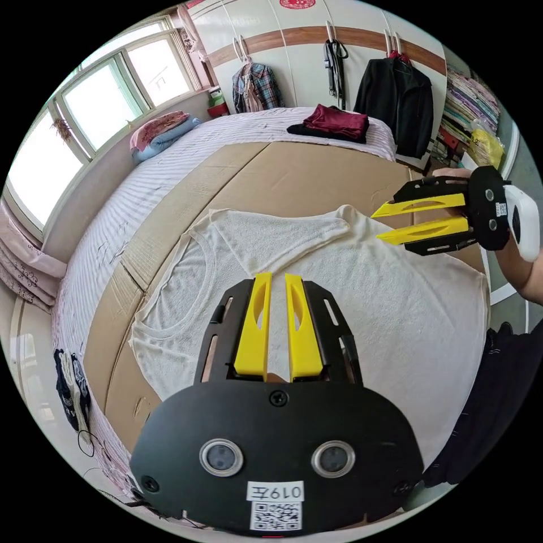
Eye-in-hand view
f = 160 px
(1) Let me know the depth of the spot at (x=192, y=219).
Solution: 543 millimetres.
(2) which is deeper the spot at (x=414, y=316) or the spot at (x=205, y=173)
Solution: The spot at (x=205, y=173).
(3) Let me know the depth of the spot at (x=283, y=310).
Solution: 339 millimetres.
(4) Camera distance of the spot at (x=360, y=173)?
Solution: 481 millimetres.
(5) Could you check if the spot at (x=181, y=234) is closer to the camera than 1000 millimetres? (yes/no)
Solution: Yes.
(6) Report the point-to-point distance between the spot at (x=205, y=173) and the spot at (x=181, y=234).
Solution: 423 millimetres.
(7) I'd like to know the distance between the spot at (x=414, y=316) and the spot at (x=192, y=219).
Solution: 762 millimetres.
